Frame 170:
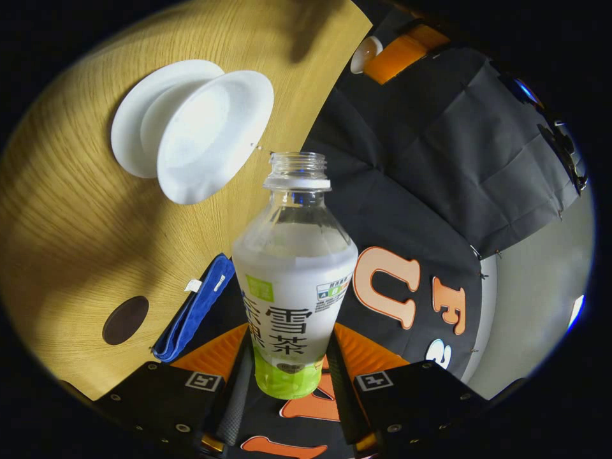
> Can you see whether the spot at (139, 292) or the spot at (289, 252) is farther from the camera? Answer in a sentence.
Of the pair the spot at (139, 292) and the spot at (289, 252), the one farther out is the spot at (139, 292).
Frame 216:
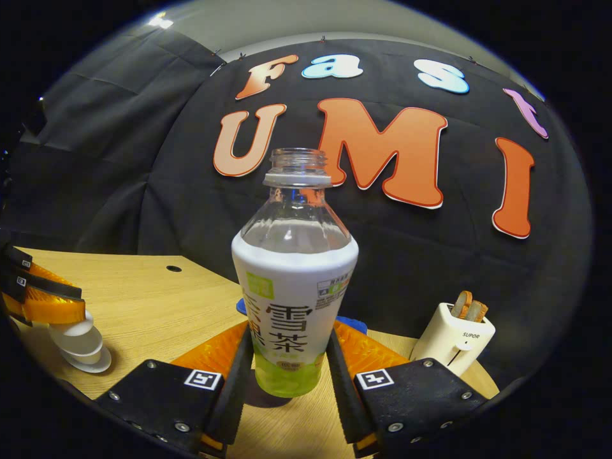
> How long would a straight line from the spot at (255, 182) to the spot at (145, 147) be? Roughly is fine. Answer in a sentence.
The straight-line distance between the spot at (255, 182) and the spot at (145, 147) is 653 mm.
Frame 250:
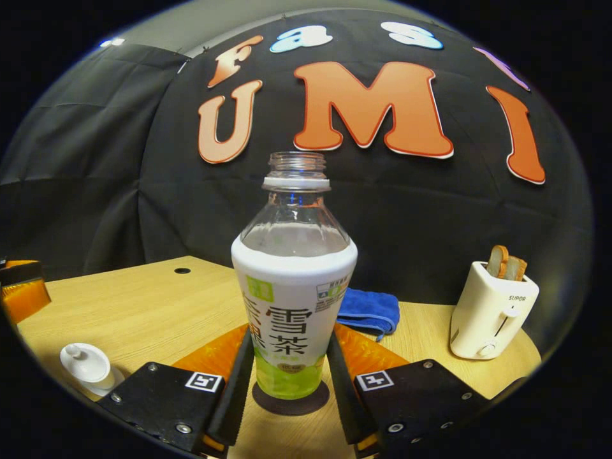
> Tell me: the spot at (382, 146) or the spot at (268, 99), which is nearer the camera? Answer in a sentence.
Between the spot at (382, 146) and the spot at (268, 99), the one closer to the camera is the spot at (382, 146).
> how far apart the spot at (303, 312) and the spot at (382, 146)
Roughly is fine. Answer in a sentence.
distance from the spot at (303, 312) to the spot at (382, 146) is roughly 403 mm
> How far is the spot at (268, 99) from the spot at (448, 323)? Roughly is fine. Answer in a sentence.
From the spot at (268, 99) to the spot at (448, 323) it is 773 mm.
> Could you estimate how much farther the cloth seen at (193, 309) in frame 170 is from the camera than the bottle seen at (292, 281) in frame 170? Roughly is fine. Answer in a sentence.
The cloth seen at (193, 309) in frame 170 sits deeper in the scene than the bottle seen at (292, 281) in frame 170, by 324 mm.
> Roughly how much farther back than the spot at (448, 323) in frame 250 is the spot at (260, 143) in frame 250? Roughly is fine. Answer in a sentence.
From the viewpoint, the spot at (260, 143) in frame 250 is farther than the spot at (448, 323) in frame 250 by approximately 161 mm.
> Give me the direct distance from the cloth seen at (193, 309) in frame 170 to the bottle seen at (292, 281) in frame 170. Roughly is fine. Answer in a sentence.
The cloth seen at (193, 309) in frame 170 and the bottle seen at (292, 281) in frame 170 sit about 456 mm from each other.
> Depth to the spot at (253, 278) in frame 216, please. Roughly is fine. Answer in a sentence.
The spot at (253, 278) in frame 216 has a depth from the camera of 78 mm.
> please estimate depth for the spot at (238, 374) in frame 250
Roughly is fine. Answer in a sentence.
The camera is separated from the spot at (238, 374) in frame 250 by 72 mm.
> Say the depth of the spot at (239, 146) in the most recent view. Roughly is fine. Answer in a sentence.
The estimated depth of the spot at (239, 146) in the most recent view from the camera is 521 mm.
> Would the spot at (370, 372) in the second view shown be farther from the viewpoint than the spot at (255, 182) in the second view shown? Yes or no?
no
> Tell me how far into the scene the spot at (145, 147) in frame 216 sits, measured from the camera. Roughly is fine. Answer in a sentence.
The scene depth at the spot at (145, 147) in frame 216 is 664 mm.
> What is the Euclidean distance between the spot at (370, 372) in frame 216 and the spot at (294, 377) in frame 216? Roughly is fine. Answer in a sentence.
The direct distance between the spot at (370, 372) in frame 216 and the spot at (294, 377) in frame 216 works out to 71 mm.
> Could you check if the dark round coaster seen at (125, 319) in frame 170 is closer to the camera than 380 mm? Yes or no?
yes
